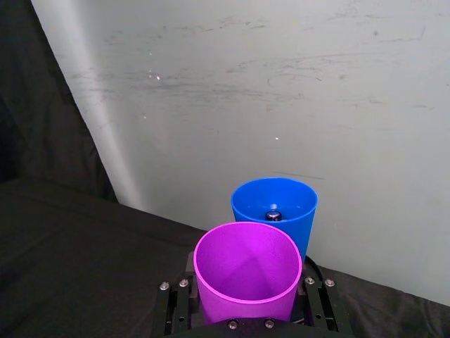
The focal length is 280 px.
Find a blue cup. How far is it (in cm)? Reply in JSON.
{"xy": [288, 197], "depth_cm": 24.2}
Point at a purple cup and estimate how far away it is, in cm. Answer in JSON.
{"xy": [247, 262], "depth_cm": 15.0}
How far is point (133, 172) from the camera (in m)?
0.982
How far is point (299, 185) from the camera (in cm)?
23.5
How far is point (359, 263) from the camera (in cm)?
69.8
